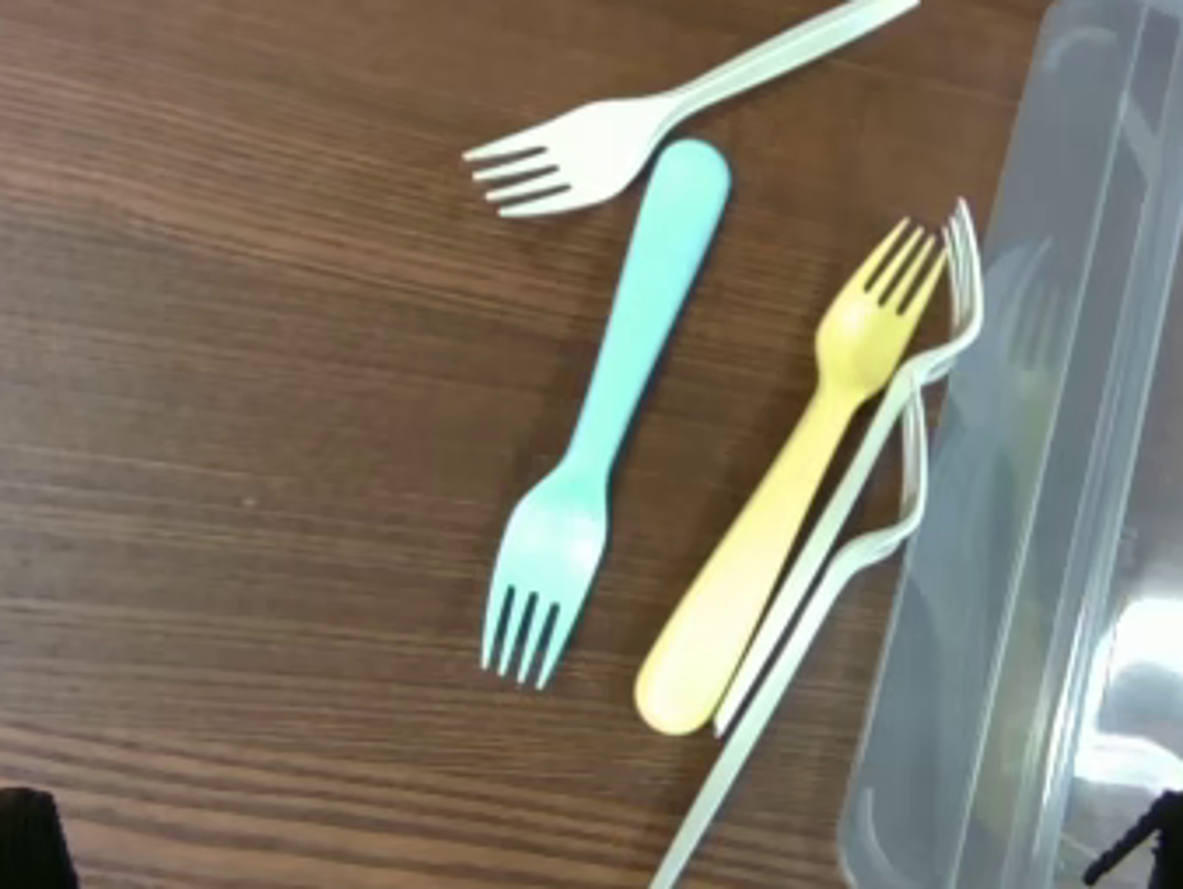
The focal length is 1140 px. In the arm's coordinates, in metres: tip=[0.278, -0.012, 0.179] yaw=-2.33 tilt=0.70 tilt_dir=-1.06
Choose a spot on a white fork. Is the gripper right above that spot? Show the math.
White fork: at (561, 162)
Spot straight below the gripper: (417, 735)
Error right in the image ≈ 0.032 m
Error up in the image ≈ 0.153 m
Image right, in the arm's axes = (cos(yaw), sin(yaw)) = (cos(-2.33), sin(-2.33)) = (-0.688, -0.725)
Image up, in the arm's axes = (-sin(yaw), cos(yaw)) = (0.725, -0.688)
Move = error right · image right + error up · image up = 0.032 · (-0.688, -0.725) + 0.153 · (0.725, -0.688) = (0.089, -0.128) m
Goal = tip + move = (0.278, -0.012) + (0.089, -0.128) = (0.367, -0.140) m
Length of the move = √(0.089² + (-0.128)²) = 0.156 m
Lined up (within 0.02 m)? 0.156 ≥ 0.02, so no
